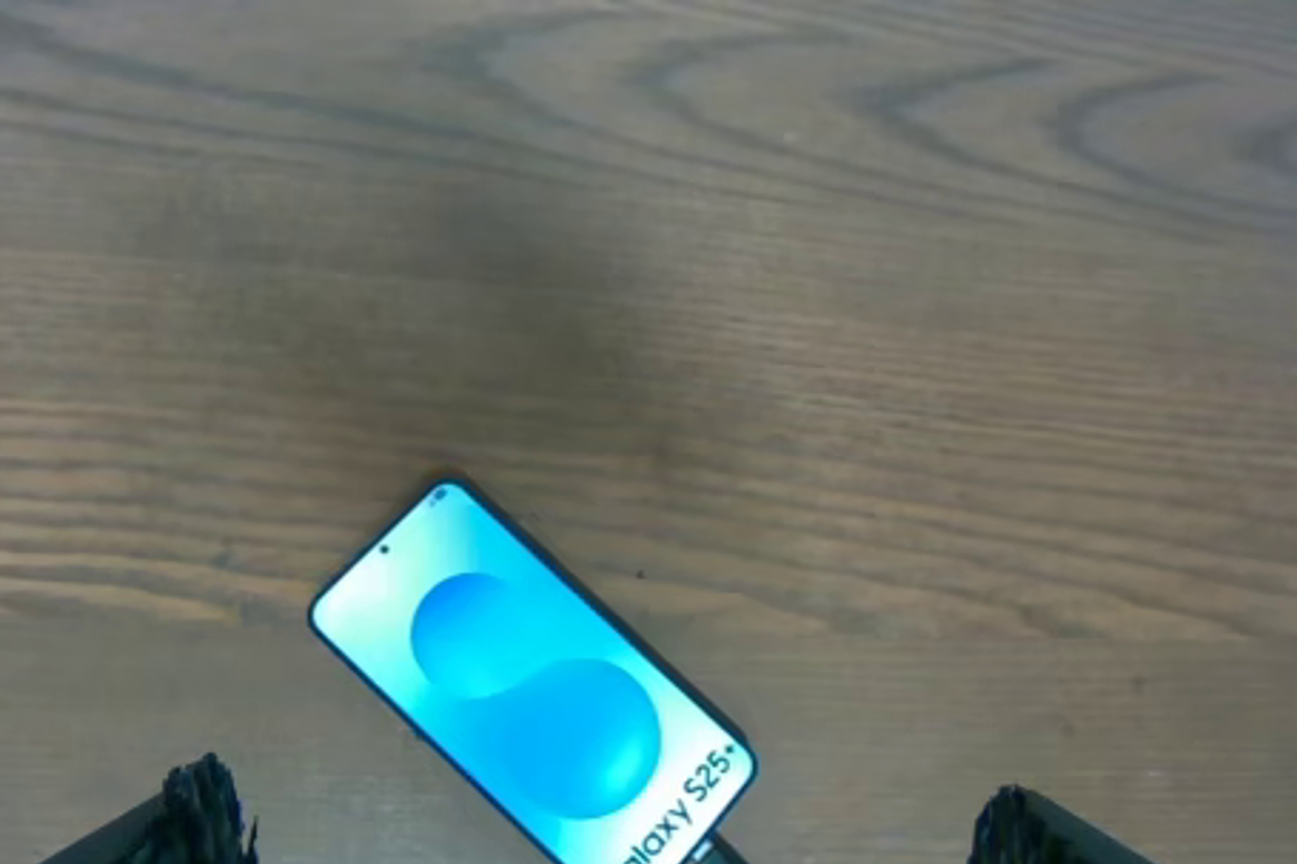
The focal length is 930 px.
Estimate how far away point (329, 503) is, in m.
0.34
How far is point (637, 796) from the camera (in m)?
0.32
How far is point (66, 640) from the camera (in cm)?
31.9
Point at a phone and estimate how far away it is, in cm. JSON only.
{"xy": [466, 625], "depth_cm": 33.0}
